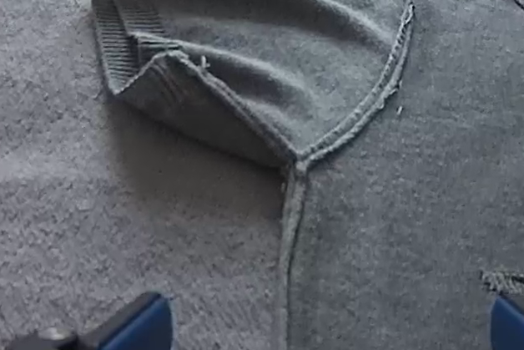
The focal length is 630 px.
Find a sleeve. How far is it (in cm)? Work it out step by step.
Pixel: (269, 61)
Edge pixels: (99, 52), (402, 63)
Apparent size = √((402 − 99)² + (63 − 52)²) = 303 px
True size ≈ 14.3 cm
Depth = focal length × true size / apparent size = 630 × 14.3 / 303 = 29.7 cm
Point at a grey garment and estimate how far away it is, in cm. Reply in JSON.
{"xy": [468, 136], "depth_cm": 28.2}
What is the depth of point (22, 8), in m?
0.269
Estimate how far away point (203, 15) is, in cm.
29.1
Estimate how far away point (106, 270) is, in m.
0.189
